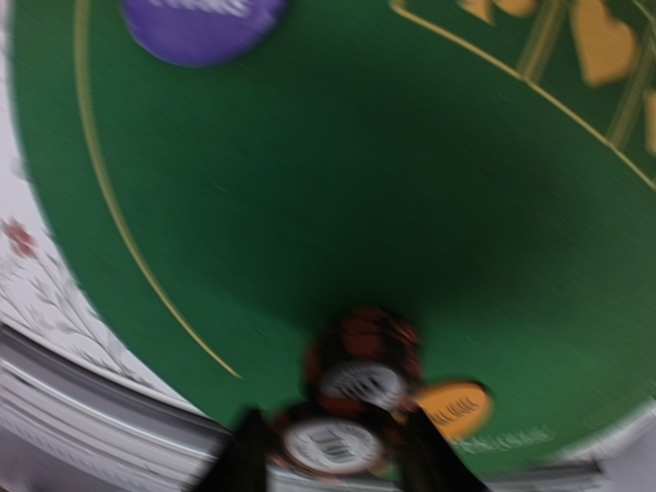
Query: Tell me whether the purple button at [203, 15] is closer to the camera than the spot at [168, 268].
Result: yes
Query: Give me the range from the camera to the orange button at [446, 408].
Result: 5.7 in
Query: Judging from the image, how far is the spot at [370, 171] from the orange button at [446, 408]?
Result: 4.6 in
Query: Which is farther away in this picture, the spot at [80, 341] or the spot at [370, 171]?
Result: the spot at [80, 341]
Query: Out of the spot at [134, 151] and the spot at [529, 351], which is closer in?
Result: the spot at [134, 151]
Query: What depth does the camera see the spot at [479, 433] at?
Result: 6.4 in
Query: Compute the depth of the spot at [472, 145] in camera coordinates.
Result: 3.7 in
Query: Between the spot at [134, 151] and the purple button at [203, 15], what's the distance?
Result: 1.8 in
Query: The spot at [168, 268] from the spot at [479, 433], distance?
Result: 7.0 in
